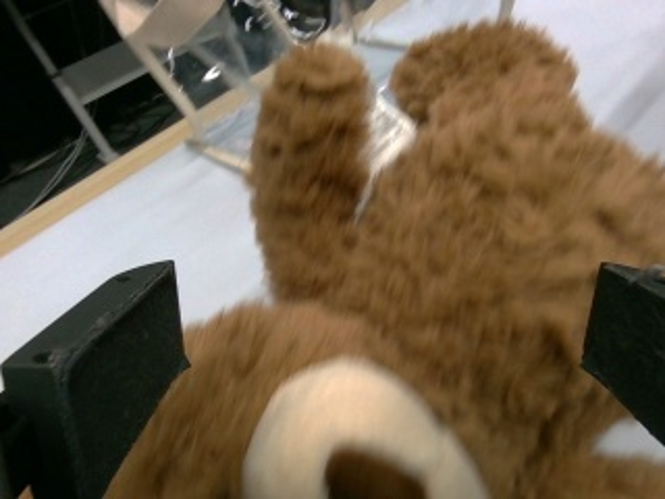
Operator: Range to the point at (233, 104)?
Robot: 19.0 inches
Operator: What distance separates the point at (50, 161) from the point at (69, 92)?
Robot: 13.9 inches
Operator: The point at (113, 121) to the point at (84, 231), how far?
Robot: 67.6 inches
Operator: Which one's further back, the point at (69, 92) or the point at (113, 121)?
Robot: The point at (113, 121)
